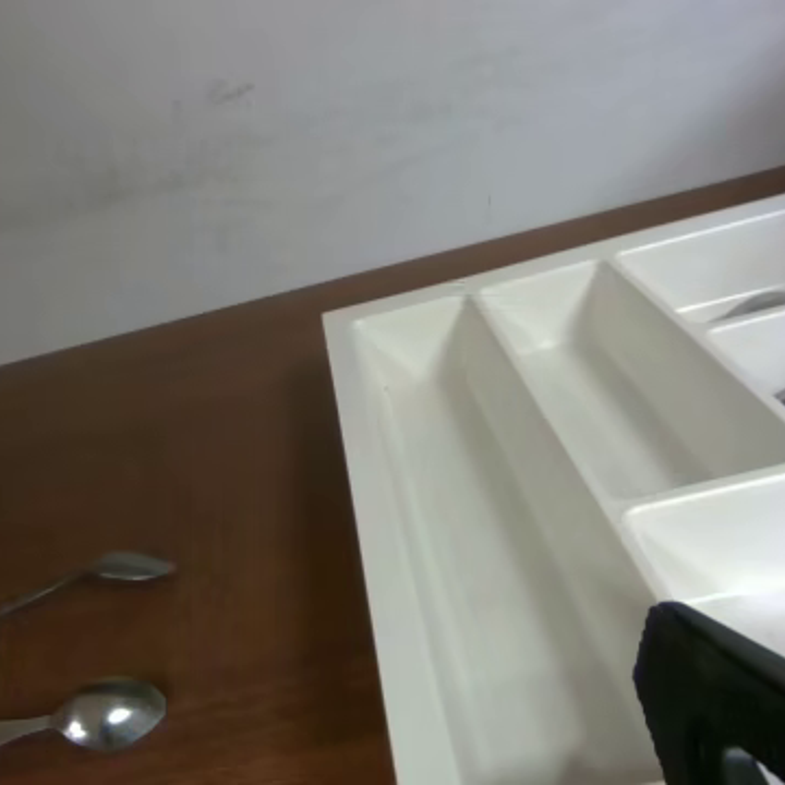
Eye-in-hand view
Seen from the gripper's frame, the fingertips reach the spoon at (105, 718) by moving 8.2 cm left, 17.0 cm down and 12.6 cm forward.
